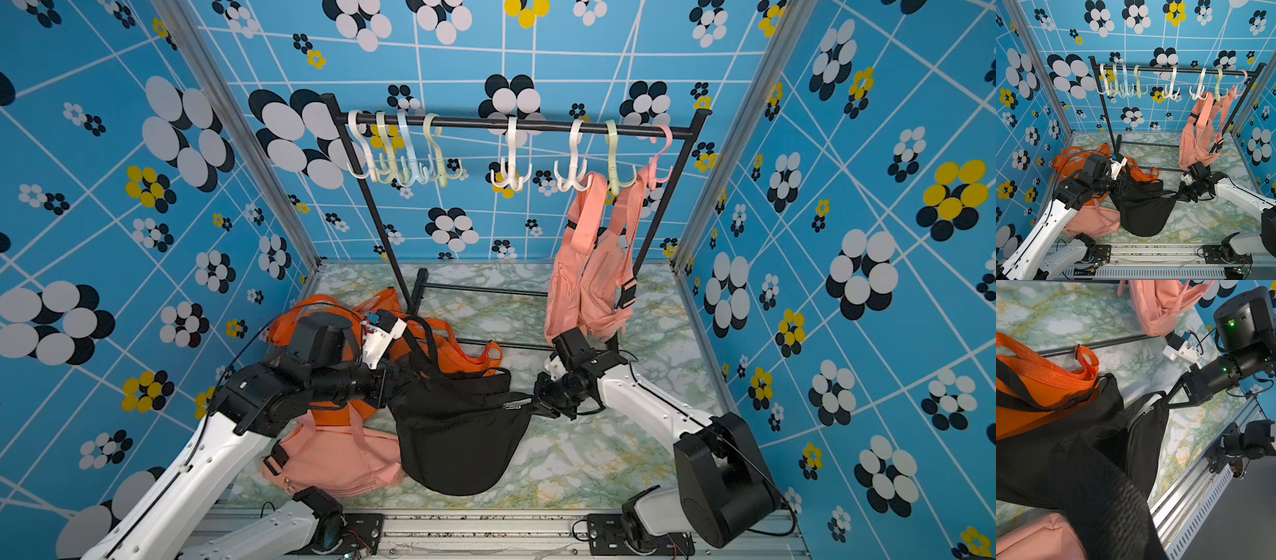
Out of the surface at (1096, 375) and the surface at (1164, 370), closest to the camera is the surface at (1096, 375).
Out of the surface at (1181, 492) and the surface at (1136, 498), closest to the camera is the surface at (1136, 498).
Out of the zipper at pixel (1147, 409) and the surface at (1145, 511), closest to the camera is the surface at (1145, 511).
The depth of the surface at (1269, 535) is 0.542 m.
